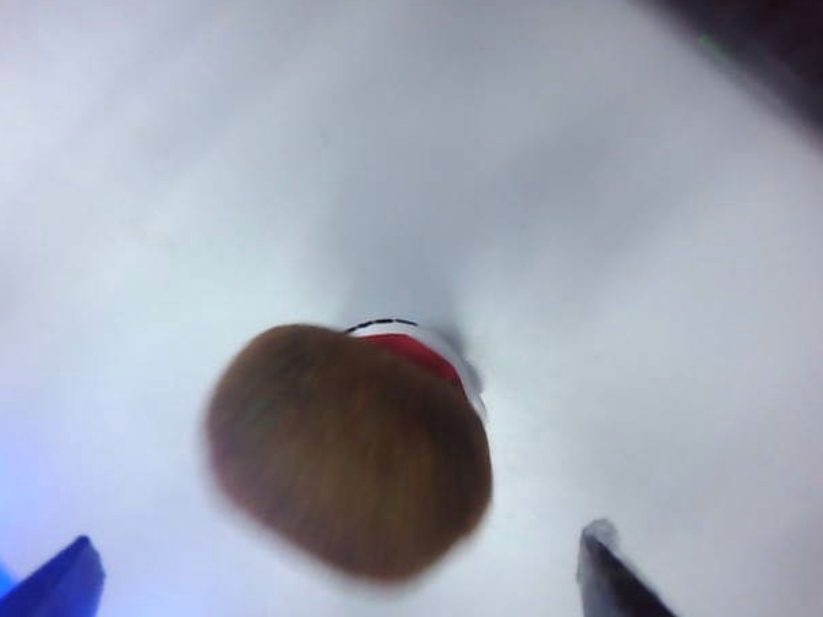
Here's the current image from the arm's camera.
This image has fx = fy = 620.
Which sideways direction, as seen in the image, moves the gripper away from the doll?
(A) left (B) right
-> (A) left
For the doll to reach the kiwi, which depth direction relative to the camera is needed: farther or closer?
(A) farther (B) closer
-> (B) closer
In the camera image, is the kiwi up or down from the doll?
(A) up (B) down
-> (B) down
